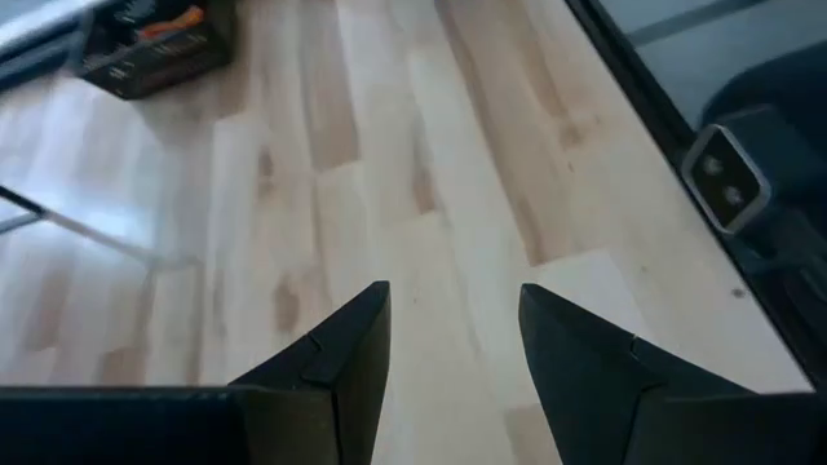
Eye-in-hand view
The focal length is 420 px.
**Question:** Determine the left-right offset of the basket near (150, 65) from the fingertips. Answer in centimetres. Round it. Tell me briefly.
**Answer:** 27 centimeters to the left, roughly.

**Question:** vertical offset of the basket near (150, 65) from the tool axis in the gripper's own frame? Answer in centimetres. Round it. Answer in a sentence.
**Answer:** You'd move 7 centimeters up.

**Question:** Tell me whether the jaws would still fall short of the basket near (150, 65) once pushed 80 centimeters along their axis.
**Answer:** no

